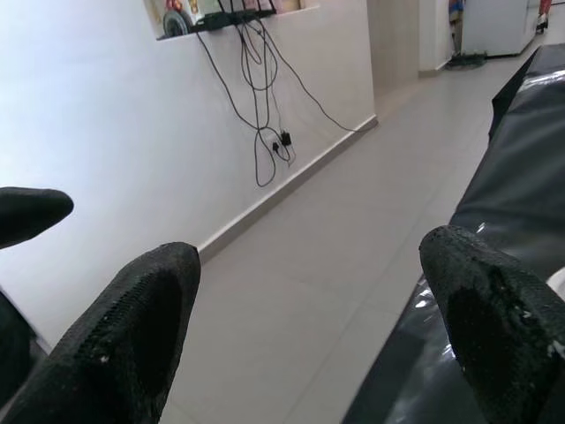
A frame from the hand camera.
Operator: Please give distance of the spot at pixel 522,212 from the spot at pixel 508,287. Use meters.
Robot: Around 0.224 m, point to point.
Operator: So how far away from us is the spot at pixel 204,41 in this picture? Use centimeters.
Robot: 122.6 cm or so.
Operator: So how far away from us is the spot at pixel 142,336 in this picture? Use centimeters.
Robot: It's roughly 6.5 cm from the lens.
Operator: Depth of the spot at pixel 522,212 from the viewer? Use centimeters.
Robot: Estimated at 25.1 cm.
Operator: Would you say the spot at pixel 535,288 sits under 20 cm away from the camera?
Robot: yes
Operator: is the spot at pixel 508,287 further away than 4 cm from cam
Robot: yes
